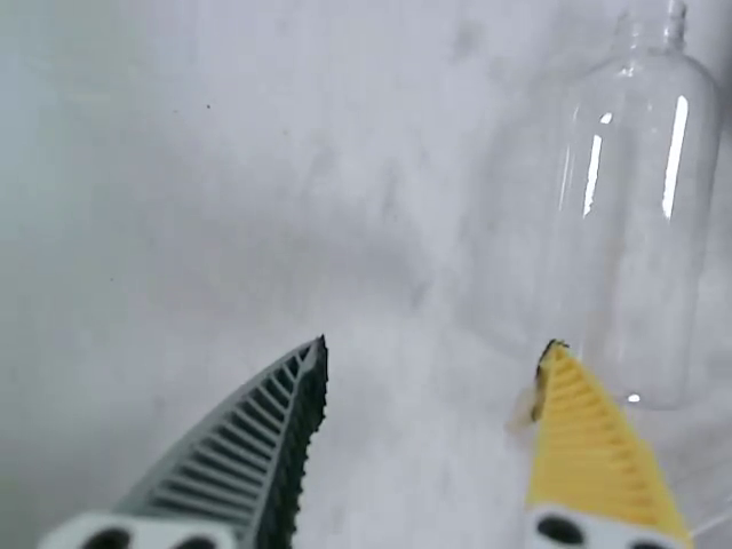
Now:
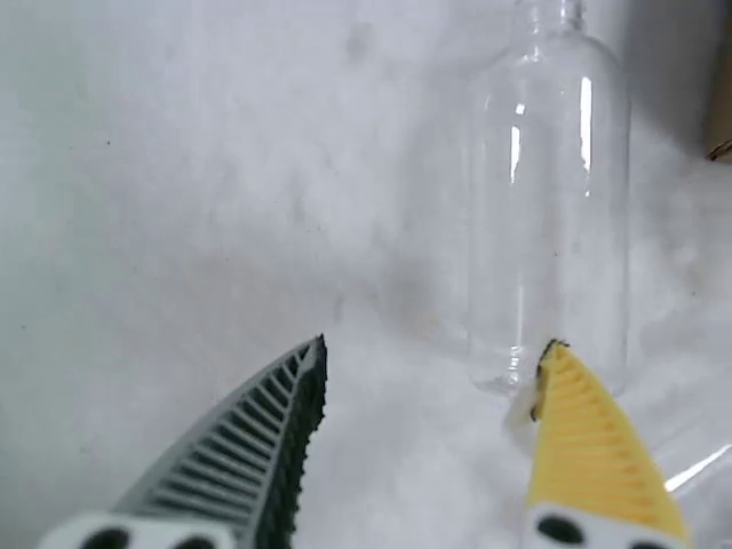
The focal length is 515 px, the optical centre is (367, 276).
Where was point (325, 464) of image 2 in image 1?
[380, 445]
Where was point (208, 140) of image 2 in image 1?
[300, 119]
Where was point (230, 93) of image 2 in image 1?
[326, 74]
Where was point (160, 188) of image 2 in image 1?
[248, 161]
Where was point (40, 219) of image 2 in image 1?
[129, 177]
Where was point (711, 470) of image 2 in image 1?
out of view
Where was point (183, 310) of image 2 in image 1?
[259, 282]
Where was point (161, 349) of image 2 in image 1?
[235, 317]
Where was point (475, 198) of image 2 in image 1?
[556, 205]
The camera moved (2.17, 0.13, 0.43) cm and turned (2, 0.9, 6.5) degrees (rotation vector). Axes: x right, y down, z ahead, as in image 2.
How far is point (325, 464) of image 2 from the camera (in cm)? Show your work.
Match in image 1: (380, 445)
Lens distortion: small
With the camera's turn undone = (380, 445) rotated by (-2, -0.9, -6.5) degrees = (392, 463)
Disparity in x = 392 - 325 = 67 px
Pixels from centre = 392 - 367 = 25 px
Depth = (focal length * move right - pixels from centre * move ahead) / disparity = (515 * 2.17 - 25 * 0.43) / 67 = (1117.55 - 10.75) / 67 = 1106.8 / 67 = 16.5 cm
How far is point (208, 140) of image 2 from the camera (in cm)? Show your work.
Match in image 1: (300, 119)
Lens distortion: small
With the camera's turn undone = (300, 119) rotated by (-2, -0.9, -6.5) degrees = (276, 147)
Disparity in x = 276 - 208 = 68 px
Pixels from centre = 276 - 367 = -91 px
Depth = (focal length * move right - pixels from centre * move ahead) / disparity = (515 * 2.17 - (-91) * 0.43) / 68 = (1117.55 - (-39.13)) / 68 = 1156.68 / 68 = 17.0 cm
